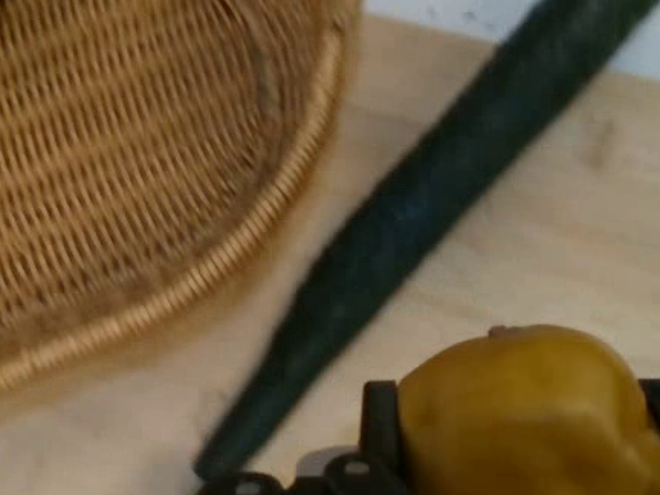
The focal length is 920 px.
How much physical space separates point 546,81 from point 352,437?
0.17 metres

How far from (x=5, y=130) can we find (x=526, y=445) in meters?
0.35

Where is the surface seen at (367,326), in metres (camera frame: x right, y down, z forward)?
(0.015, 0.033, 0.380)

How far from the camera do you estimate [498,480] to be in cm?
14.7

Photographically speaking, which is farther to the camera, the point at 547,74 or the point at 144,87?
the point at 144,87

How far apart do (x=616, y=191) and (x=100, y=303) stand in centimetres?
22.3

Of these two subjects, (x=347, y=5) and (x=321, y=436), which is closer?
(x=347, y=5)

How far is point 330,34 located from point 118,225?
0.454ft

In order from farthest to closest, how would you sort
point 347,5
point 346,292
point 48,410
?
point 48,410
point 346,292
point 347,5

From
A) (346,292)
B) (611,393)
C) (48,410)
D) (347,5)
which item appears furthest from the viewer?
(48,410)

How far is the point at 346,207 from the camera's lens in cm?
40.6

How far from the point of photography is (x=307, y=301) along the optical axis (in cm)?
36.7

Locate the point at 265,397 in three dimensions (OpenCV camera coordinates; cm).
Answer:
(-2.6, 6.0, 36.8)

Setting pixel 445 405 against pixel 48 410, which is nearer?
pixel 445 405

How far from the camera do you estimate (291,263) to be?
1.323 feet

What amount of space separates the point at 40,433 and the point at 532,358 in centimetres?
30.2

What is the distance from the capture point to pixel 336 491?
0.13 metres

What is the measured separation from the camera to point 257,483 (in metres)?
0.14

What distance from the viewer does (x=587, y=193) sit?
38.8 centimetres

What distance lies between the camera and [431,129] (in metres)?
0.39

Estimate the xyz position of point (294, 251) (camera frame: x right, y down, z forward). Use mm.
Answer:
(-16, 2, 404)

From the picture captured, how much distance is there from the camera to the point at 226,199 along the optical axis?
40.7 cm
